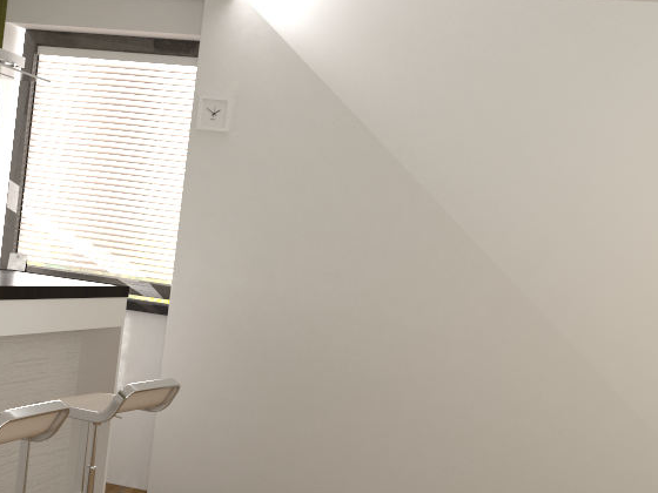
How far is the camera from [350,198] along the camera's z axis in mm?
5256

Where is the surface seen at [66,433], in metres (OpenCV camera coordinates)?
(-1.27, 0.91, 4.99)

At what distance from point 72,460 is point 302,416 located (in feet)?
3.80

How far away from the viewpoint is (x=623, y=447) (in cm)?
485

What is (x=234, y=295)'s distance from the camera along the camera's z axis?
5.41 meters

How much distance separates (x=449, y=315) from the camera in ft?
16.7

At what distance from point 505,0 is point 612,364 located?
5.95ft

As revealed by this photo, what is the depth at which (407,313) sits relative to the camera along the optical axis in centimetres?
515

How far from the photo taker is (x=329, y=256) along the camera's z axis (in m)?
5.27

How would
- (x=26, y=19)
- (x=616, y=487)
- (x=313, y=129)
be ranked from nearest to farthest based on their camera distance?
(x=616, y=487) < (x=313, y=129) < (x=26, y=19)

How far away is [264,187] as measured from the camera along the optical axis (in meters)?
5.38

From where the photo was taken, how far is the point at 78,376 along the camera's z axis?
5.03 meters

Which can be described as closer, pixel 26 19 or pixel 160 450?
pixel 160 450

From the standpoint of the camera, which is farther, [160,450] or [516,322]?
[160,450]

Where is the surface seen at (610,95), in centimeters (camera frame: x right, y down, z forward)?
(132, -71, 493)

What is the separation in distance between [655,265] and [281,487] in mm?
2148

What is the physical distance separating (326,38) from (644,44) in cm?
154

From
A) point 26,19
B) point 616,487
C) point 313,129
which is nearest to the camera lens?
point 616,487

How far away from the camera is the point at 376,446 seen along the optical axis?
5.17 metres

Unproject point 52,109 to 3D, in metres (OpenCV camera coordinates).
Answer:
(-1.60, -0.79, 6.08)

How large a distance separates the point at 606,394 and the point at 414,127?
1.59 metres

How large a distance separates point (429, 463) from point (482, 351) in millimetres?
613

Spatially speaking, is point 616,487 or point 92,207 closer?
point 616,487
